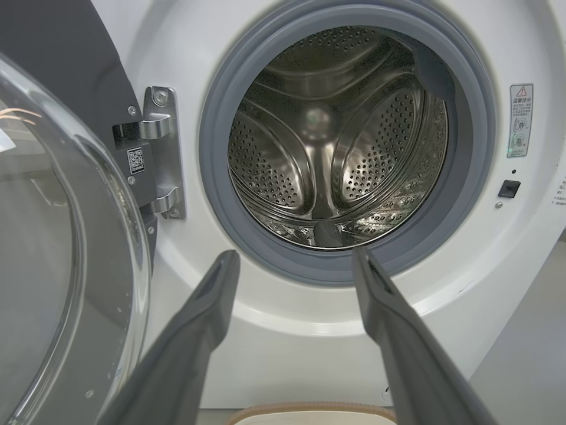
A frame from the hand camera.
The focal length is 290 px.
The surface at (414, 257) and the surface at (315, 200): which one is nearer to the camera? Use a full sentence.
Checking the surface at (414, 257) against the surface at (315, 200), the one with less depth is the surface at (414, 257).
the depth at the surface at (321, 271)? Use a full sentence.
The distance between the lens and the surface at (321, 271) is 0.383 meters.
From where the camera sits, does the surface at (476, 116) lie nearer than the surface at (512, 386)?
Yes.
